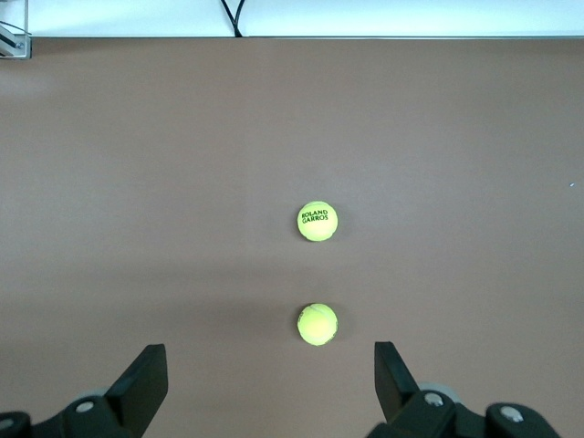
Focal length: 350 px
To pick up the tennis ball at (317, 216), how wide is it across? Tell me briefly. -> From the image, the width of the tennis ball at (317, 216) is estimated at 2.5 inches.
